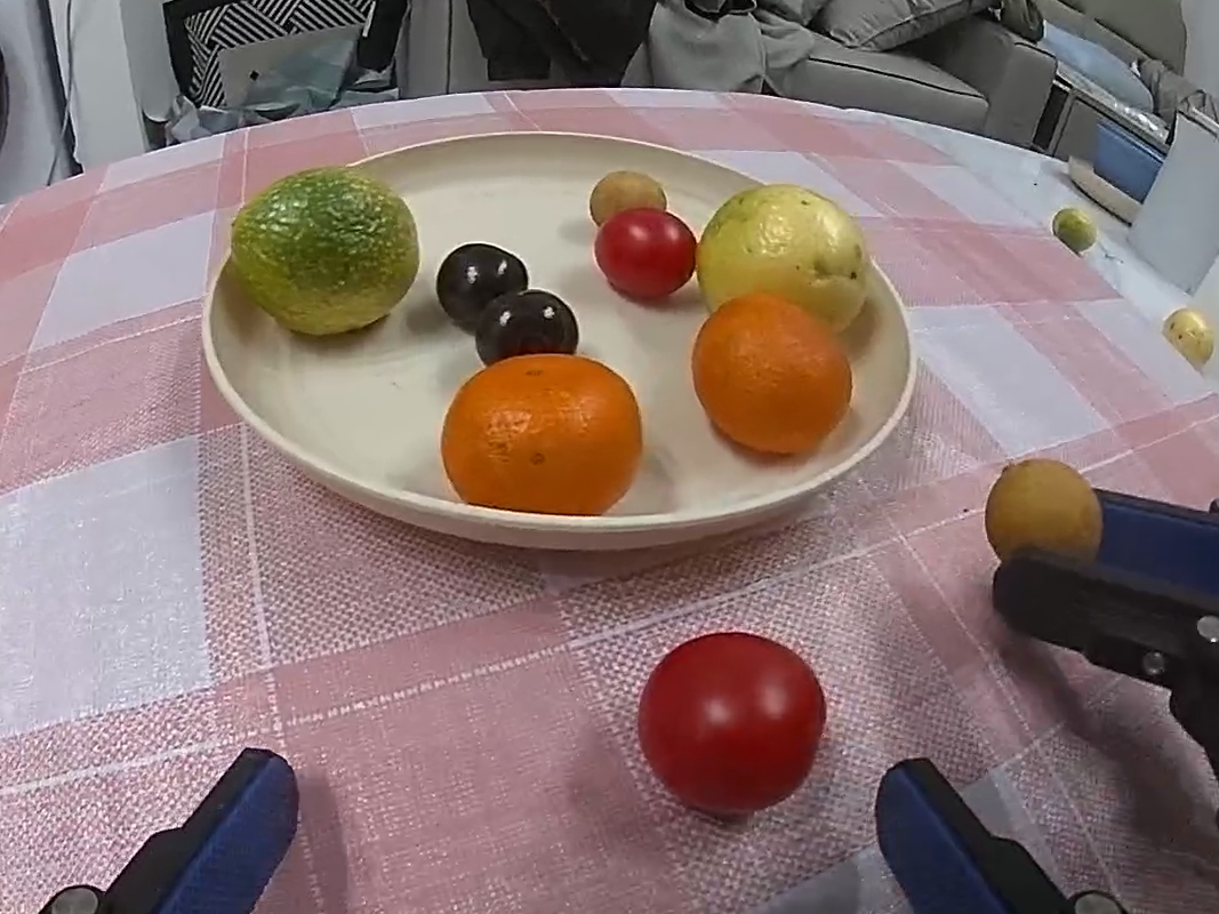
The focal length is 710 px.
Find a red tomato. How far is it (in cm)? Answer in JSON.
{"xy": [732, 724], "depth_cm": 10.1}
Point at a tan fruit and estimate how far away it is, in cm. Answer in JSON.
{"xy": [1043, 511], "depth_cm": 11.7}
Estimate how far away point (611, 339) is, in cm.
19.1
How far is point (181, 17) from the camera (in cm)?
96.8
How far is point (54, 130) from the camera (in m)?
0.74
